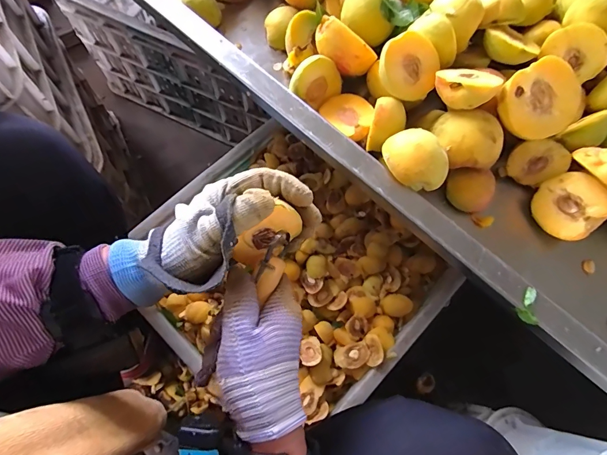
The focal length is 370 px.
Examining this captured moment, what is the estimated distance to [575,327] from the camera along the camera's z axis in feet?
1.013

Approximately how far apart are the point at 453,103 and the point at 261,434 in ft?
1.082

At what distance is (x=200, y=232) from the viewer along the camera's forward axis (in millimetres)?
280

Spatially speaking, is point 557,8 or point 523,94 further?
point 557,8

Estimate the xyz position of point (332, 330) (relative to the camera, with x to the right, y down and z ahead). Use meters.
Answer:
(0.038, 0.133, 0.481)

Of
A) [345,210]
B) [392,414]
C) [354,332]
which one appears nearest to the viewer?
[392,414]

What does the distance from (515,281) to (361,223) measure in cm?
25.3

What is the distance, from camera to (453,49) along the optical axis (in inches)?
14.98

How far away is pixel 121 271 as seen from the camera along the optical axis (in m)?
0.291

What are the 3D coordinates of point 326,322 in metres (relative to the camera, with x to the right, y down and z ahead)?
(0.030, 0.125, 0.489)

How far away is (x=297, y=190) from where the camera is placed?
0.300 metres

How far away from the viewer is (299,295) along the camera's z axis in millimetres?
497

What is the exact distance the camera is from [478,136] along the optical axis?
1.155 ft

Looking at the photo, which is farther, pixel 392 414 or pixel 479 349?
pixel 479 349

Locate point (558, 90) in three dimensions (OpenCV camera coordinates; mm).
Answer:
(246, -133, 359)

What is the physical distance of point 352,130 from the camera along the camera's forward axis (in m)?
0.386

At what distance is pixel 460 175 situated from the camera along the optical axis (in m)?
0.380

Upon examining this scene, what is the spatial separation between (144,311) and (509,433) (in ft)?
1.500

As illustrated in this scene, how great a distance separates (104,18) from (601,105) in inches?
29.04

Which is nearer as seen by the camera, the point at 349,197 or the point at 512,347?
the point at 349,197

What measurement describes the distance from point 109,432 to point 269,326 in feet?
0.495

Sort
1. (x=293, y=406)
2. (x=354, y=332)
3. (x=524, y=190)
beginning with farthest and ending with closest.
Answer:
(x=354, y=332)
(x=524, y=190)
(x=293, y=406)

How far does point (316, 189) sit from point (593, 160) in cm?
32.3
